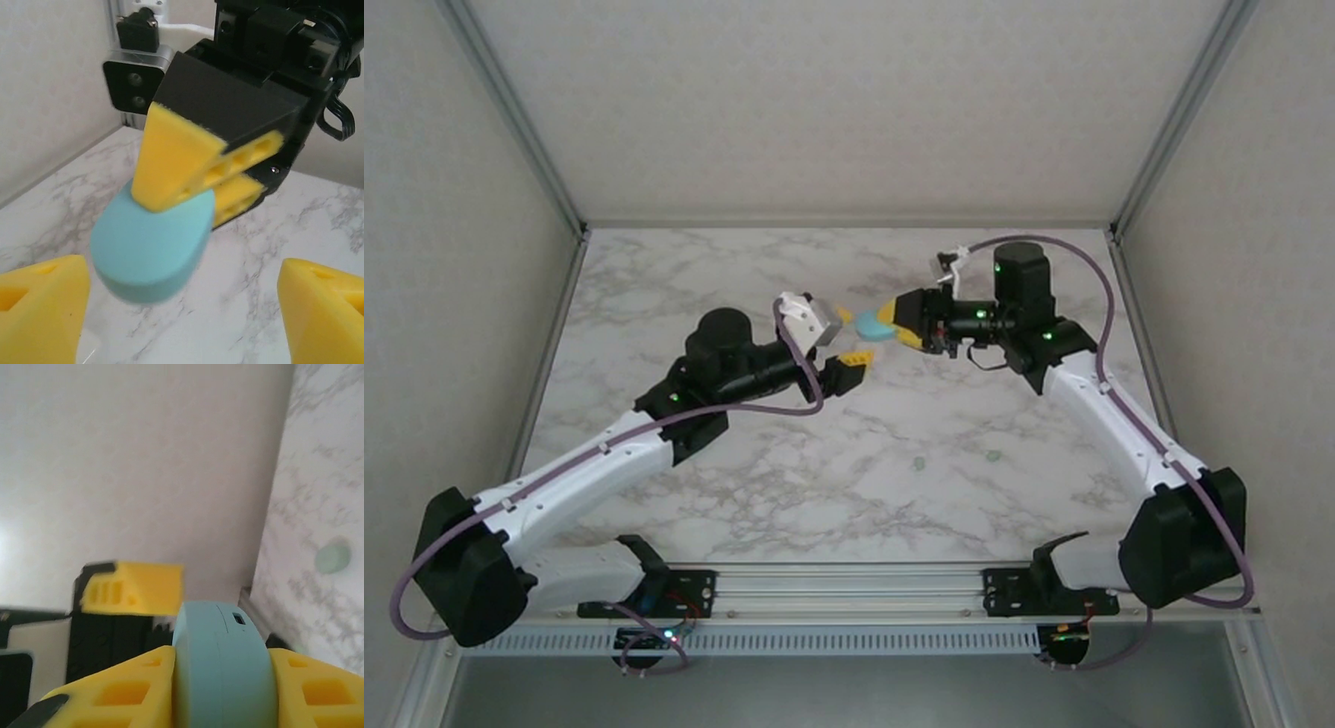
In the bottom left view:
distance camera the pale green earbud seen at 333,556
45.5 cm.

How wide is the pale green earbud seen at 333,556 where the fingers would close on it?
6.2 cm.

